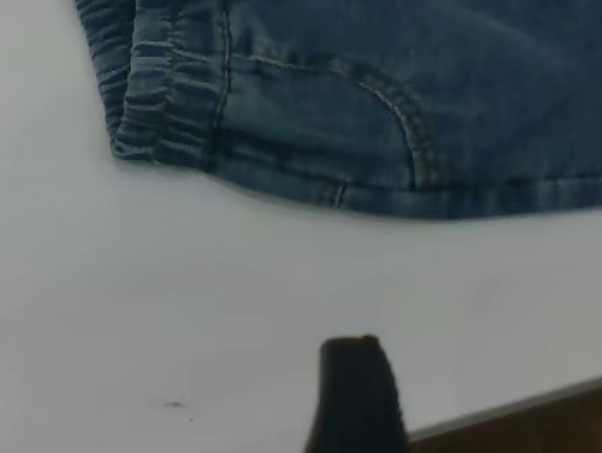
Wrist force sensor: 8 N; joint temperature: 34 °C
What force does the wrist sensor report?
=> 8 N
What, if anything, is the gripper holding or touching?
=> Nothing visible
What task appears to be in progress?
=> The robot appears to be preparing to handle or fold a garment laid on a flat surface.
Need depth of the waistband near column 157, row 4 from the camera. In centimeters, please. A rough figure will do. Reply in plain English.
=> Somewhere near 48 centimetres.
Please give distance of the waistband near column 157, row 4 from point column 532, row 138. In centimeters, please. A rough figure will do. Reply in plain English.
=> Straight line: 18 centimetres.
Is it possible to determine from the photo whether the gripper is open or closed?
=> Not clearly; only one dark, blurred shape is visible
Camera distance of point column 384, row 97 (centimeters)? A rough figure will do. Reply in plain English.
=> Roughly 46 centimetres.
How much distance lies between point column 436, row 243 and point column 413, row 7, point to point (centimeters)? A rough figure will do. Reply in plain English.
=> Estimated: 11 centimetres.
